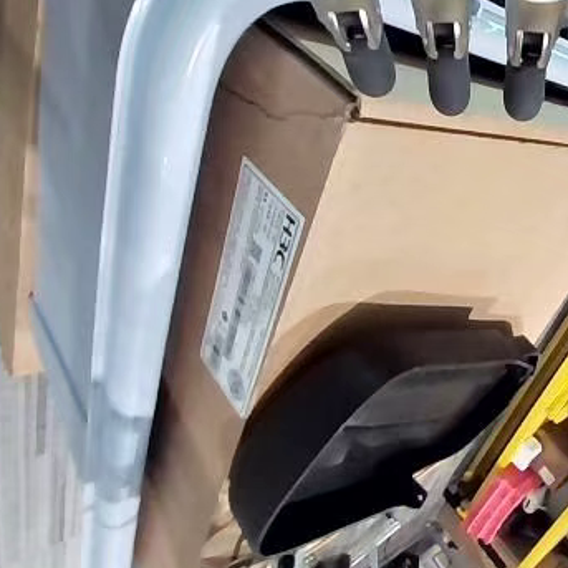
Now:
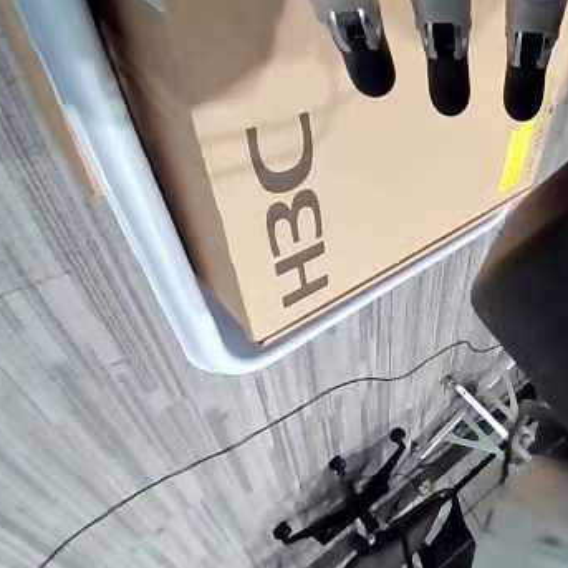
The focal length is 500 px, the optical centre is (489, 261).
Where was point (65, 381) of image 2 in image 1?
out of view
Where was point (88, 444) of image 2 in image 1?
out of view
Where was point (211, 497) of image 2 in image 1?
out of view
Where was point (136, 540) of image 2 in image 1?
out of view
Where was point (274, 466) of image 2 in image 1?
out of view
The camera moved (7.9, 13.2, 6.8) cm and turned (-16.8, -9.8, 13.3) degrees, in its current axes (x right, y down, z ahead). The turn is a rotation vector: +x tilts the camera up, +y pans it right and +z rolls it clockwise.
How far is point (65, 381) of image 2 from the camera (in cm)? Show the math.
In image 1: out of view, so can't triangulate
Estimated depth ≈ 89.4 cm
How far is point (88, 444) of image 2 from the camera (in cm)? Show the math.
In image 1: out of view, so can't triangulate
Estimated depth ≈ 101.6 cm
